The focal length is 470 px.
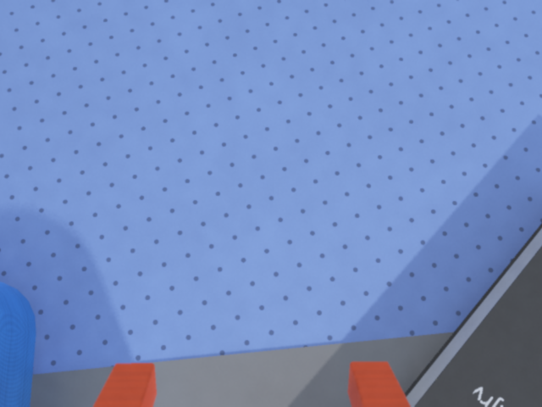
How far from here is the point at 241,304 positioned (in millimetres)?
246

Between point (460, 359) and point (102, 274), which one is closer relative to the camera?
point (460, 359)

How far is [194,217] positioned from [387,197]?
0.109 m

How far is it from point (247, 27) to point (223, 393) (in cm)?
21.5

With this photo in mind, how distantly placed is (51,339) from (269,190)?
0.138m

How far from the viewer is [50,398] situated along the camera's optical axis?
0.230 m

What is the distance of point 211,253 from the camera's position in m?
0.253

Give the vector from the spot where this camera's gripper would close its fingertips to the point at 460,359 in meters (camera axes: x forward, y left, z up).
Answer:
(0.097, -0.090, -0.027)

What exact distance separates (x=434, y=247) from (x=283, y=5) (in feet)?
0.581

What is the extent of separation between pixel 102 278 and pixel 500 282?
0.210m

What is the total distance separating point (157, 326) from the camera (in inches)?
9.52

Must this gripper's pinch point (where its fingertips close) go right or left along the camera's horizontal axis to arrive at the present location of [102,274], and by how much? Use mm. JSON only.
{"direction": "left", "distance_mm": 86}

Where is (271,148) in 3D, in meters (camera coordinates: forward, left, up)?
(0.272, 0.000, 0.032)

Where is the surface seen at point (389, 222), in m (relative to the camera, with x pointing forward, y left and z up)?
(0.259, -0.065, -0.010)

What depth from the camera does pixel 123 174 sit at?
266mm

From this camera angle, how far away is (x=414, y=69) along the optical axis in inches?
11.33

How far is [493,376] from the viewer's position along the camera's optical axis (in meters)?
0.211

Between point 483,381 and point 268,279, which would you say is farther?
point 268,279

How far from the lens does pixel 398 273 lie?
251 millimetres

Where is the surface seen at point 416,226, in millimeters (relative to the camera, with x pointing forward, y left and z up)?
(259, -80, -13)

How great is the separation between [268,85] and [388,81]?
0.238 ft

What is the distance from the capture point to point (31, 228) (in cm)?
25.6

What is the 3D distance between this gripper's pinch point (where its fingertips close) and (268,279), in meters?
0.133
